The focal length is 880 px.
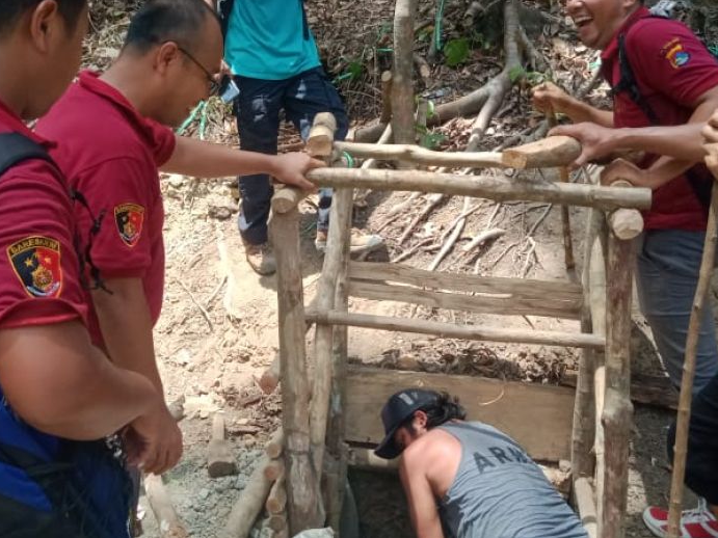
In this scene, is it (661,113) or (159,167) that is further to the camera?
(661,113)

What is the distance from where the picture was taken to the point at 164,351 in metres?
4.56

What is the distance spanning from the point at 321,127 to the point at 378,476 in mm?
1940

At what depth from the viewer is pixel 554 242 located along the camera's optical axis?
16.2 ft

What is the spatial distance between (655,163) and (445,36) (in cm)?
374

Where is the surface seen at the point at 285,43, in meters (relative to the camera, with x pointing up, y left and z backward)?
(1.19, 0.39, -4.62)

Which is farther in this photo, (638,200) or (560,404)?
(560,404)

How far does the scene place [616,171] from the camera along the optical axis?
2.59 m

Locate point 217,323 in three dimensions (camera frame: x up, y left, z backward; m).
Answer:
(-0.29, 0.76, -4.73)

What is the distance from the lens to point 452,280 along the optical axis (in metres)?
3.74

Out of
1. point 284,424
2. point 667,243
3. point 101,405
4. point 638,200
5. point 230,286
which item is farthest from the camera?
point 230,286

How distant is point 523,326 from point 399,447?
48.5 inches

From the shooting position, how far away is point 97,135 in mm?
1986

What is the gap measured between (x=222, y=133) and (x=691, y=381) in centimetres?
461

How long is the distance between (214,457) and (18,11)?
244cm

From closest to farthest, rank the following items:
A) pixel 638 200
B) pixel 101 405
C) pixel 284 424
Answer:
pixel 101 405 < pixel 638 200 < pixel 284 424

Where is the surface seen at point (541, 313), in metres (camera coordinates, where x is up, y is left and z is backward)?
(-0.18, -0.75, -3.74)

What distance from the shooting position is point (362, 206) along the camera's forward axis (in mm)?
5496

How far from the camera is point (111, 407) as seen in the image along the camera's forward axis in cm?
141

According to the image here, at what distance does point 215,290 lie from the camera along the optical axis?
4.95 meters

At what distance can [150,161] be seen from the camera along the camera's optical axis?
207cm

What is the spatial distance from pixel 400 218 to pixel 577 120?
2.05m

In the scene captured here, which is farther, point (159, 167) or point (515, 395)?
point (515, 395)
